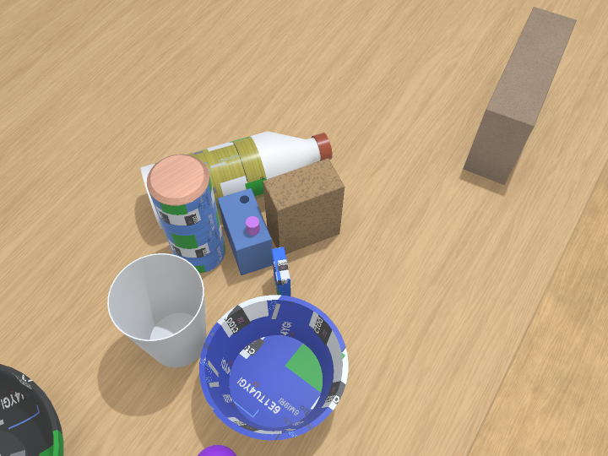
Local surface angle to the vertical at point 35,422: 51 deg
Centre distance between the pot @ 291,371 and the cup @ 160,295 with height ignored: 4.0 in
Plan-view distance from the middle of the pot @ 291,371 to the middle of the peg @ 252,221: 5.2 in
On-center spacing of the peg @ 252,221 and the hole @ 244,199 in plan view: 1.4 in
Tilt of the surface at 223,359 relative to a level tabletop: 72 deg
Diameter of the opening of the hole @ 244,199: 0.4 in
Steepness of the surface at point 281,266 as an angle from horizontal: 0 deg
